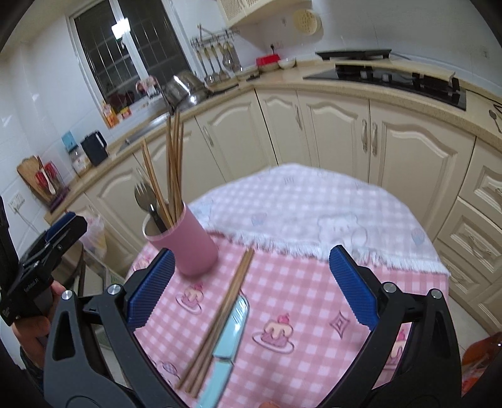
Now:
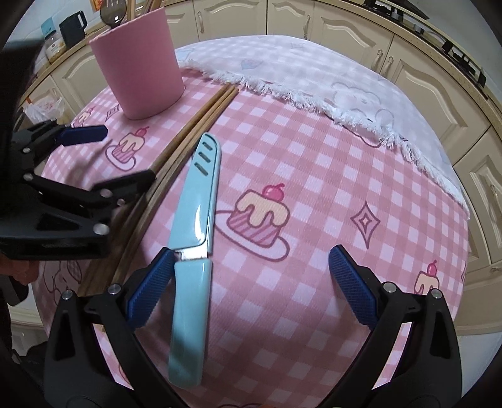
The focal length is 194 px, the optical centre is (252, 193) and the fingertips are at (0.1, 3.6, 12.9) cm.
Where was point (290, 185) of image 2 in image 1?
[292, 313]
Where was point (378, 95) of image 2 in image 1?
[356, 211]
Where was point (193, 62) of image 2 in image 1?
[217, 226]
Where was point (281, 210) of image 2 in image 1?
[288, 328]
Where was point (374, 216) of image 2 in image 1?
[346, 319]
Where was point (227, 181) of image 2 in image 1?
[258, 317]
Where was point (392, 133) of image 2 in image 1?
[363, 252]
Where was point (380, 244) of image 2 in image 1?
[350, 334]
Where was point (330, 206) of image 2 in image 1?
[316, 320]
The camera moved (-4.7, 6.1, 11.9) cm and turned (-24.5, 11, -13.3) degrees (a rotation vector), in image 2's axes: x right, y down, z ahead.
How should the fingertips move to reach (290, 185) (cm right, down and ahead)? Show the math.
Same point in image 1: (292, 313)
Lens distortion: significant, but it mostly cancels in the depth
Without the rotation = (292, 313) rotated by (24.5, -11, 13.3) degrees = (236, 218)
Disparity in x = 236 - 290 = -54 px
Pixels from centre = 236 - 252 = -16 px
Depth = (focal length * move right - pixels from centre * move ahead) / disparity = (194 * (-4.7) - (-16) * 11.9) / (-54) = (-911.8 - (-190.4)) / (-54) = -721.4 / (-54) = 13.4 cm
Right of the camera = (x - centre x) * depth / focal length = (290 - 252) * 13.4 / 194 = 2.6 cm
Down from the camera = (y - centre y) * depth / focal length = (185 - 193) * 13.4 / 194 = -0.6 cm
From the fingertips = (right, down, depth) - fingertips = (2.6, -0.6, 13.4) - (0.1, 3.6, 12.9) = (2.5, -4.2, 0.5) cm
Is that point where the fingertips would close? no
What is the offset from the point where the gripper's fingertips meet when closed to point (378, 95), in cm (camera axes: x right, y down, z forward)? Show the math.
Same point in image 1: (356, 211)
Lens distortion: too large to triangulate
Depth by eye: about 18.8 cm
Right of the camera: about 16.3 cm
Down from the camera: about -12.7 cm
From the fingertips = (right, down, depth) - fingertips = (16.3, -12.7, 18.8) - (0.1, 3.6, 12.9) = (16.2, -16.3, 5.9) cm
Is that point where the fingertips would close? no
